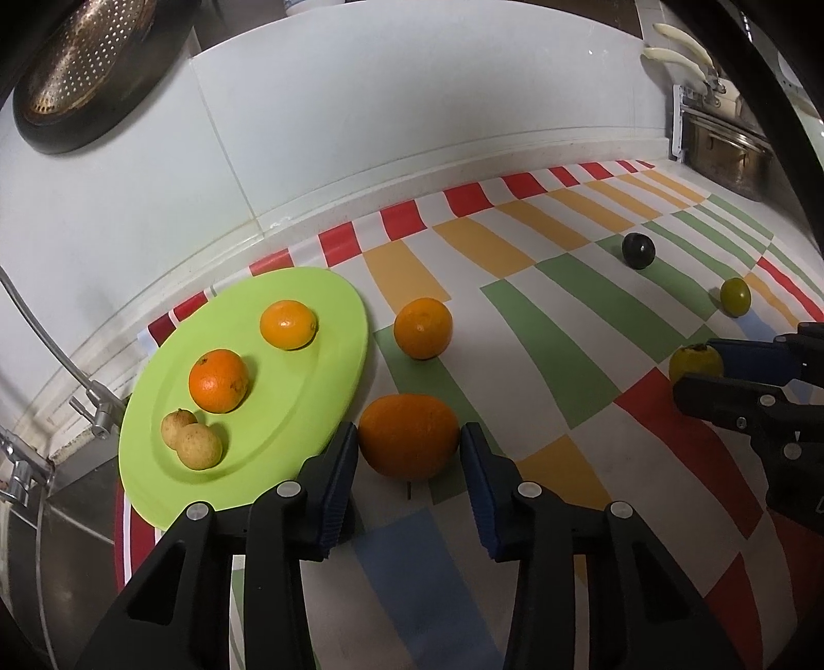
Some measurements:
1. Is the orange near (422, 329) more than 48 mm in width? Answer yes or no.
no
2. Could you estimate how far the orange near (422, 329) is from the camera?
In this image, the depth of the orange near (422, 329) is roughly 16 cm.
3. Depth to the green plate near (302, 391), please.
The camera sees the green plate near (302, 391) at a depth of 17 cm.
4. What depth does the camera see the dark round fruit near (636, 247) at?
The dark round fruit near (636, 247) lies at roughly 18 cm from the camera.
